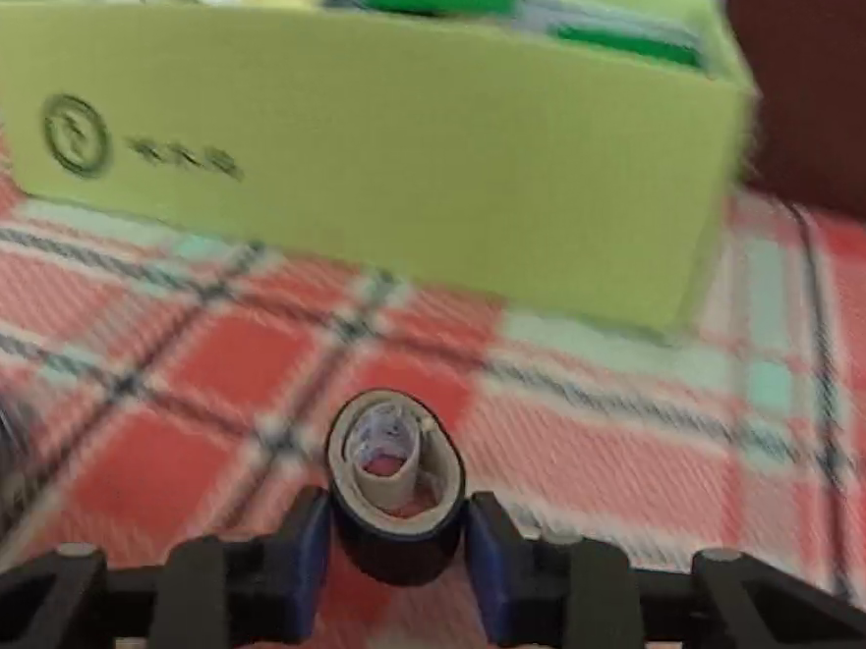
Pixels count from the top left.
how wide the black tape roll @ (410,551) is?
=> 2.5 centimetres.
